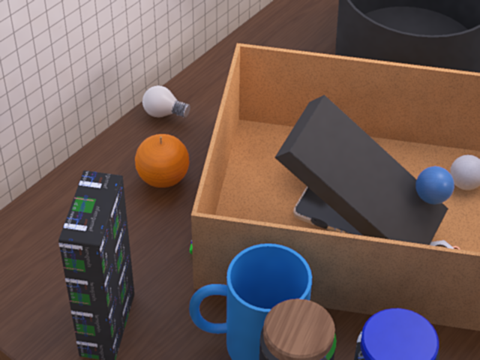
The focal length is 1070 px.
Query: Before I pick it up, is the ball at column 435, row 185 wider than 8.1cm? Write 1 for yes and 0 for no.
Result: 0
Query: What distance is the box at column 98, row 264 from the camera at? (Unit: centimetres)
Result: That's 95.8cm.
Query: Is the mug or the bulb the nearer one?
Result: Closer: the mug
